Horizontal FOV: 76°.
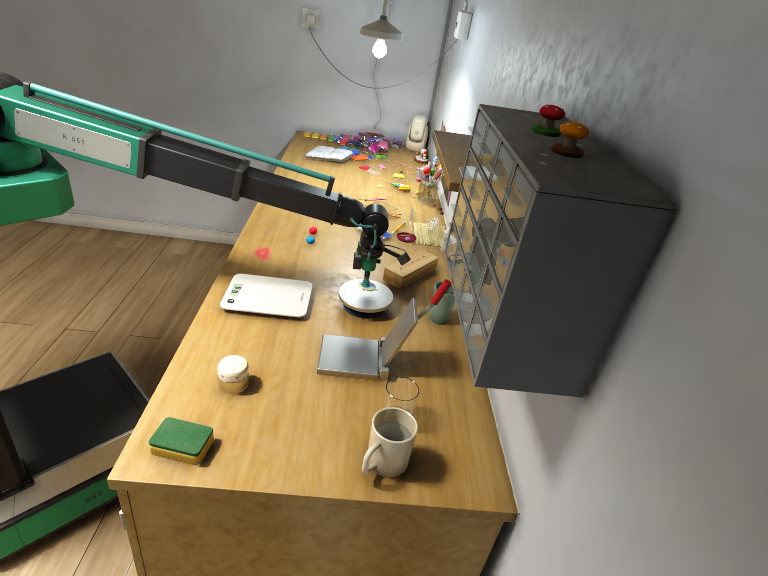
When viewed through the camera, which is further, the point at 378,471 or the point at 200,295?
the point at 200,295

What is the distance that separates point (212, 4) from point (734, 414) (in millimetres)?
2678

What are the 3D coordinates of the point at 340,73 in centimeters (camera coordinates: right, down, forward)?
(-20.8, -102.7, 237.1)

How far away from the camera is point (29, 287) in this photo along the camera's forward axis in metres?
2.429

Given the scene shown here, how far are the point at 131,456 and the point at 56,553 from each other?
34.43 inches

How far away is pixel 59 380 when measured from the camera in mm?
1643

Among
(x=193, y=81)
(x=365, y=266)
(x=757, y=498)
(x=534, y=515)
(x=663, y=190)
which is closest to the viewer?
(x=757, y=498)

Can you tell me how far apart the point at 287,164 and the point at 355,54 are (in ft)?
5.276

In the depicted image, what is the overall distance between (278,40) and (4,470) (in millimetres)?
2118

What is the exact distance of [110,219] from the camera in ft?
9.711

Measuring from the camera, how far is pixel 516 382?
2.272ft

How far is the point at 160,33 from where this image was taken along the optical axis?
2.438m

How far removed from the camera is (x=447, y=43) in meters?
2.443

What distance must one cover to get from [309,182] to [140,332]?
1047mm

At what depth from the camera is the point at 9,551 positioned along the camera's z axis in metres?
1.352

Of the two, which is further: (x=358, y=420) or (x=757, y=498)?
(x=358, y=420)

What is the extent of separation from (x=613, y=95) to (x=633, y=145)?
0.116 meters

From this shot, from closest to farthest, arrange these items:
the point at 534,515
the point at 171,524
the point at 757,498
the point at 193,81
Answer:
the point at 757,498 < the point at 534,515 < the point at 171,524 < the point at 193,81

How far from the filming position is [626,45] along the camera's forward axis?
0.707 metres

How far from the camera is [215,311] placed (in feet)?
4.136

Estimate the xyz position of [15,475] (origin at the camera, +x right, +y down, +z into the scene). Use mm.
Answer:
(-959, 488, 1289)

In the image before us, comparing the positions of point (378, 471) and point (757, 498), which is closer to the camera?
point (757, 498)

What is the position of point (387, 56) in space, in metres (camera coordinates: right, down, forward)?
(0.018, -1.166, 2.496)
